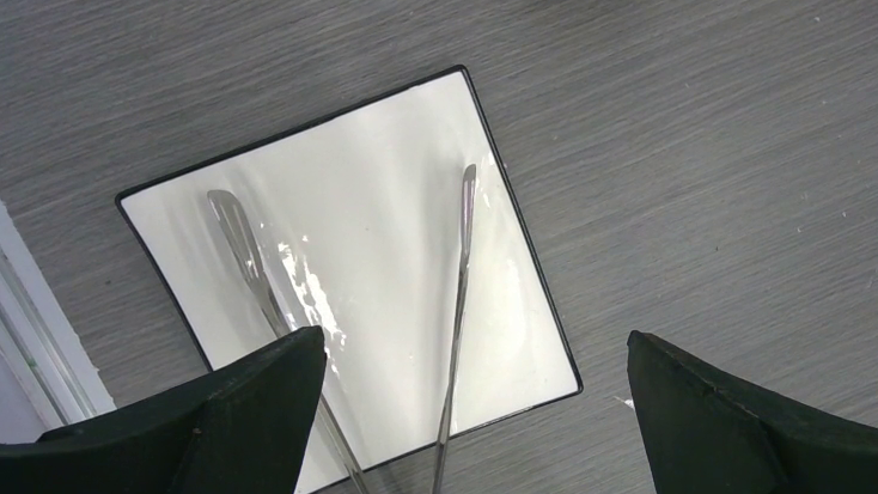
distance gripper fingertips→the white plate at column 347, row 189?
Answer: 193 mm
